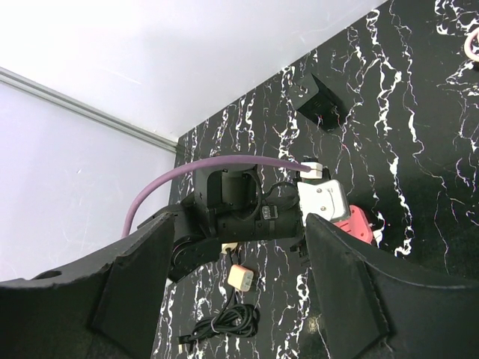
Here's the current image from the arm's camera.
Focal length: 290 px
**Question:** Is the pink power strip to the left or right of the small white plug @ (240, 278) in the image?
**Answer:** right

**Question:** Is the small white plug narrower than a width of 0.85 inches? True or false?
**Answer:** false

